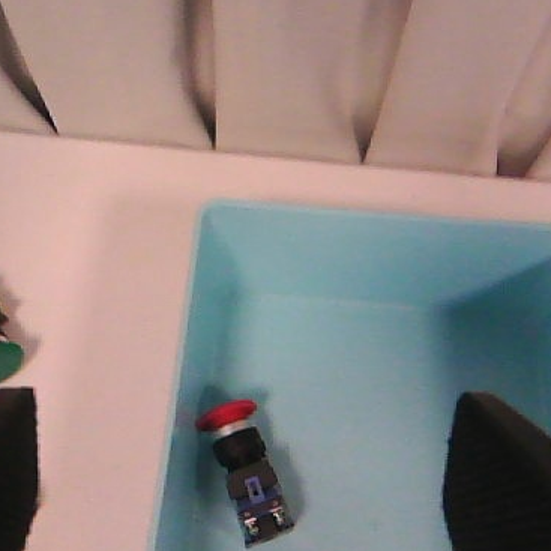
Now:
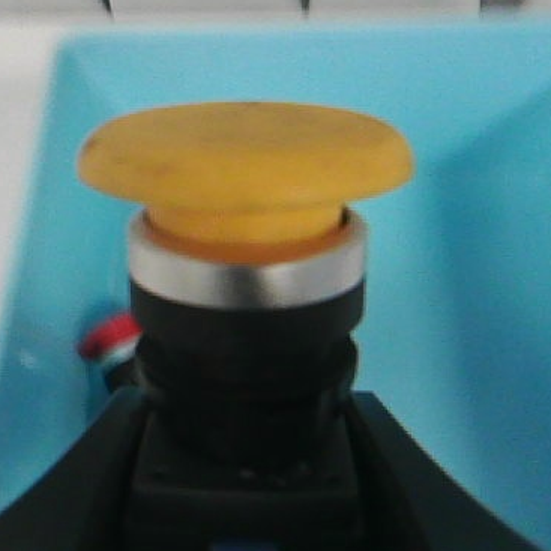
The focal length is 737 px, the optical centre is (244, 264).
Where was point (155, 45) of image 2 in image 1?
[268, 215]
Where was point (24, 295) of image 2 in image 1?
[177, 387]
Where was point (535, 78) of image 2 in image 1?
[528, 256]
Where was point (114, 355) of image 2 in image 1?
[223, 426]
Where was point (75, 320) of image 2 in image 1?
[195, 397]
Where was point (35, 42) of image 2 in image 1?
[159, 169]
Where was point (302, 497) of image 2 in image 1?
on the gripper
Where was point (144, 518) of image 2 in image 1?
on the gripper
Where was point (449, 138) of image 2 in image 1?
[465, 283]
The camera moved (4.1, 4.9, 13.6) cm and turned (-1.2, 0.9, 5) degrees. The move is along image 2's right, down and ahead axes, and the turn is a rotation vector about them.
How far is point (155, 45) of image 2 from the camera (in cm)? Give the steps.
Same point in image 1: (268, 215)
Lens distortion: small
With the camera's turn undone = (268, 215) rotated by (1.2, -0.9, -5) degrees = (251, 198)
Disparity in y = 198 - 45 = 153 px
Pixels from centre = 198 - 264 = -66 px
Depth = (focal length * move down - pixels from centre * move ahead) / disparity = (737 * 4.9 - (-66) * 13.6) / 153 = (3611.3 - (-897.6)) / 153 = 4508.9 / 153 = 29.5 cm
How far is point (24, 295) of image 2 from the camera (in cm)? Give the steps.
Same point in image 1: (177, 387)
Lens distortion: small
With the camera's turn undone = (177, 387) rotated by (1.2, -0.9, -5) degrees = (176, 377)
Disparity in x = 176 - 24 = 152 px
Pixels from centre = 176 - 244 = -68 px
Depth = (focal length * move right - pixels from centre * move ahead) / disparity = (737 * 4.1 - (-68) * 13.6) / 152 = (3021.7 - (-924.8)) / 152 = 3946.5 / 152 = 26.0 cm
